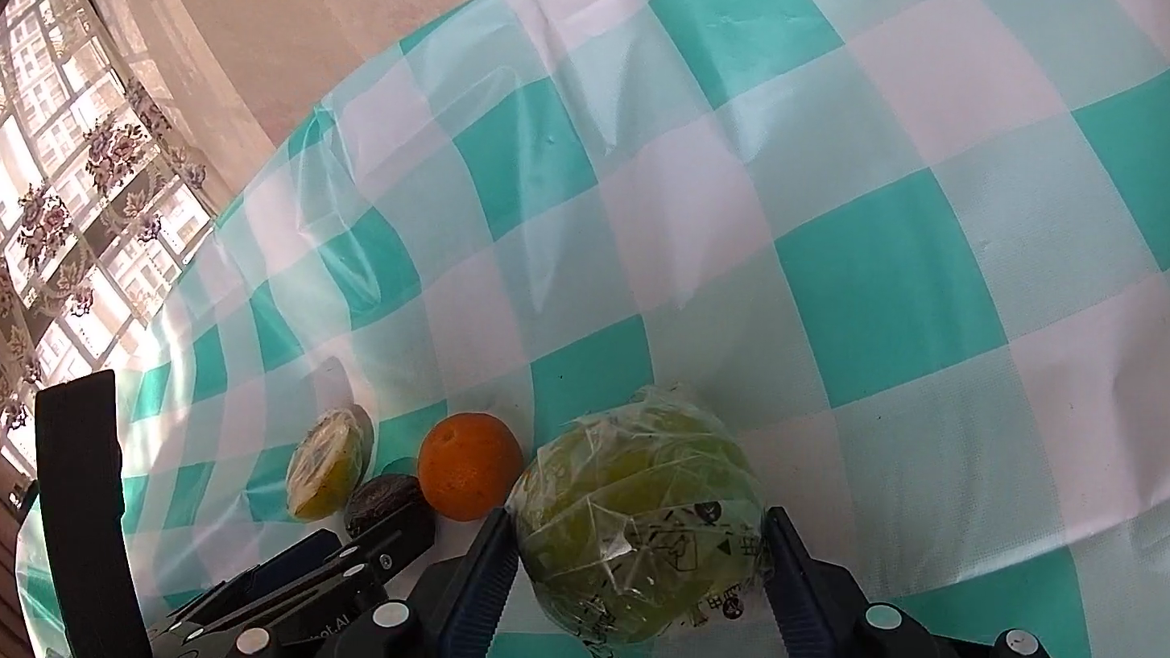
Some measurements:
1. To widen the gap between the dark fruit @ (x=385, y=500) and the wrapped green fruit @ (x=642, y=546) by moving only the dark fruit @ (x=385, y=500), should it be shoved right or left in the image?
left
2. If the dark fruit @ (x=385, y=500) had to be moved to sit on the centre marker, should it go right or left?
right
3. Suppose the wrapped green fruit @ (x=642, y=546) were placed in the dark fruit @ (x=385, y=500)'s spot. Would it appear smaller in the camera image than it does now?
yes
